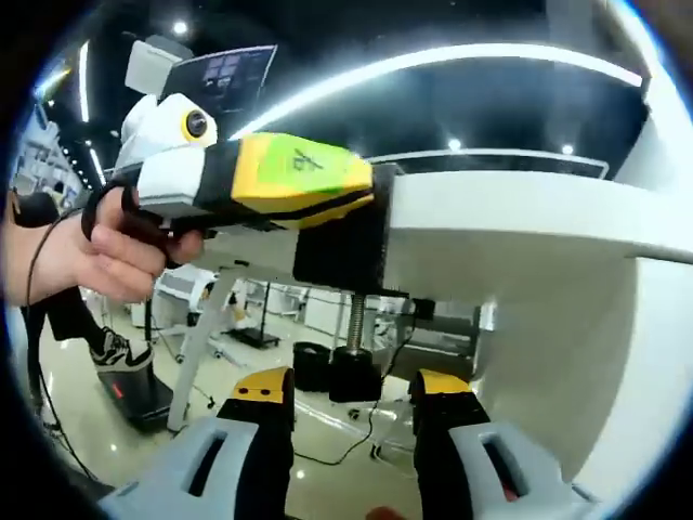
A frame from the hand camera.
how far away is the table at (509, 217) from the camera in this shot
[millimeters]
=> 65 mm, roughly.
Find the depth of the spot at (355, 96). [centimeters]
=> The depth is 233.3 cm.
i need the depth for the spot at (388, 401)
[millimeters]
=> Its depth is about 1113 mm.
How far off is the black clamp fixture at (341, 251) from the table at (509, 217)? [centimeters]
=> Just about 6.6 cm.
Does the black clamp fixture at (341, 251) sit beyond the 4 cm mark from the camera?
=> yep
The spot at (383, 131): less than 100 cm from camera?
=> nope
